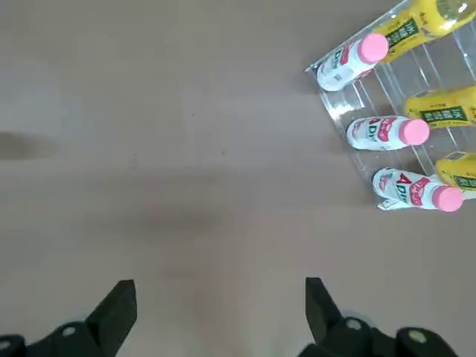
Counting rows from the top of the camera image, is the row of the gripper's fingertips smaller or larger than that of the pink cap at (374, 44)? larger
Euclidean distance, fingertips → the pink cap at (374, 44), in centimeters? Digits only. 41.4
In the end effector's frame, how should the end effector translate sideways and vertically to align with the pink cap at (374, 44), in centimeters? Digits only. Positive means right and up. [20.4, 21.9]
